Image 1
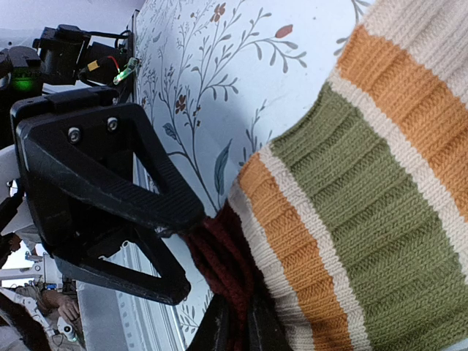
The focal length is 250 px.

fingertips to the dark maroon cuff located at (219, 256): left: 7 mm, up: 20 mm, forward: 7 mm
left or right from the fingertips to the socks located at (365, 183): right
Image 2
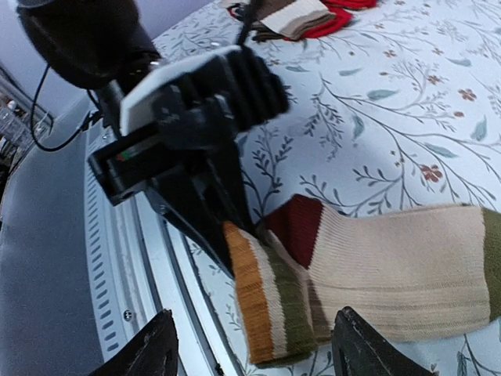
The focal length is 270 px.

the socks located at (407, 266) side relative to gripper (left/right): right
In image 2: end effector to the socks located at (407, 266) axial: 36 mm
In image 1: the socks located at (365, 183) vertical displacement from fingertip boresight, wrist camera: up: 59 mm
